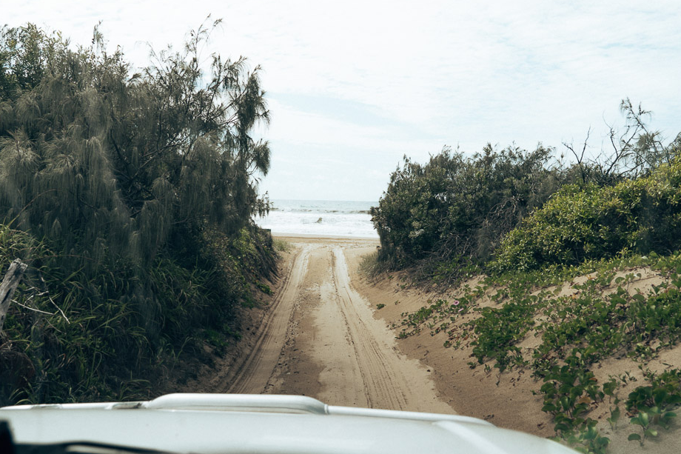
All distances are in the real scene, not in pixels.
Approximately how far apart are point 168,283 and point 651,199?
8.92m

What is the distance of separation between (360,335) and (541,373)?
4609 millimetres

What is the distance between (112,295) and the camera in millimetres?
6737

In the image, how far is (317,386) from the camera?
7278 millimetres

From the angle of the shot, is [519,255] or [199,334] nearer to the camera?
[199,334]

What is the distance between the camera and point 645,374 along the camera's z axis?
5179 millimetres

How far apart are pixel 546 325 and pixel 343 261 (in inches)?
621

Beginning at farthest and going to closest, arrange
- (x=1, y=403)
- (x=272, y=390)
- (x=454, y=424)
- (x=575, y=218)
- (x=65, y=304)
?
(x=575, y=218) → (x=272, y=390) → (x=65, y=304) → (x=1, y=403) → (x=454, y=424)

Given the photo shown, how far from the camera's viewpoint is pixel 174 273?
8.26 meters

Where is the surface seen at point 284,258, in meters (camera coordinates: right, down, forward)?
(-2.71, 1.52, 22.42)

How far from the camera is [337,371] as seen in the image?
26.2ft

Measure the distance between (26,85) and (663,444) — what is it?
10.7 meters

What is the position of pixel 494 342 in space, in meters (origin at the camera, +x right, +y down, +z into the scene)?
(2.57, 1.94, 7.88)

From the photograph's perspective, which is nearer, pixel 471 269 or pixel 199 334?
pixel 199 334

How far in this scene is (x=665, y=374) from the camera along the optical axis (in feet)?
16.0

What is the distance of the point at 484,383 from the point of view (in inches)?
280

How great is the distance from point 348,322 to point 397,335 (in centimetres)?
154

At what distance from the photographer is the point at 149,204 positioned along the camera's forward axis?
24.3 feet

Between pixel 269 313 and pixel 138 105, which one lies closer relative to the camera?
pixel 138 105

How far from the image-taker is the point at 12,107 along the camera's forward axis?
7581 mm

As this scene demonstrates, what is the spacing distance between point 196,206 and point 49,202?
7.58ft

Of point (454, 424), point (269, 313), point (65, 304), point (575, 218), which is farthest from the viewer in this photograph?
point (269, 313)

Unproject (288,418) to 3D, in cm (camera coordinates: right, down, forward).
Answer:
(-16, 58, 137)
